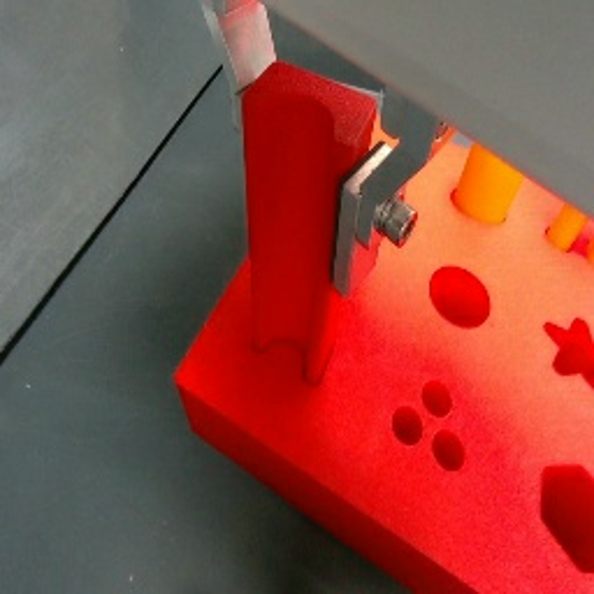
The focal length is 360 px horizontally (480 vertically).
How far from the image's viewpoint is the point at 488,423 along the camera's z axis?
0.574 feet

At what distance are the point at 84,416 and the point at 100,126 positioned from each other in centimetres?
19.2

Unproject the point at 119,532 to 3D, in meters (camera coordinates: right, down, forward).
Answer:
(-0.092, 0.095, 0.193)

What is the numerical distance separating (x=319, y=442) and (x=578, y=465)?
0.121m

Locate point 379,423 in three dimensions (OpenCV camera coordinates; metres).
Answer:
(0.043, 0.046, 0.173)

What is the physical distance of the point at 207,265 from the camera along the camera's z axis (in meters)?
0.285

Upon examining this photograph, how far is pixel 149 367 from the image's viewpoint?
241 mm

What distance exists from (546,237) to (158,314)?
0.881 ft

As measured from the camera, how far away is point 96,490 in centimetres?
20.3

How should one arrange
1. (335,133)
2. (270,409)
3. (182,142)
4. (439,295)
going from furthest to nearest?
(182,142), (439,295), (270,409), (335,133)

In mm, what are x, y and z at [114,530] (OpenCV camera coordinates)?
(-95, 94, 193)

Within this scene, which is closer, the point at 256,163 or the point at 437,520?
the point at 256,163

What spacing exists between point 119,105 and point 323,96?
0.277 m

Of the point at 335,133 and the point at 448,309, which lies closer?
the point at 335,133

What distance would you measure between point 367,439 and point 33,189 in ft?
0.886

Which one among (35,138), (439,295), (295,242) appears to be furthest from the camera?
(35,138)

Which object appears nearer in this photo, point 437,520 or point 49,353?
point 437,520

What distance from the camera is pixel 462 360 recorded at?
191mm

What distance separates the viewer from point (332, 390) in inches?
7.13

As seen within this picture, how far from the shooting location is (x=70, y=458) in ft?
0.691

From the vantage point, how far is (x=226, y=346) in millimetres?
192

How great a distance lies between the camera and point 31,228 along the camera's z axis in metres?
0.260

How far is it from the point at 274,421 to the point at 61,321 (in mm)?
180
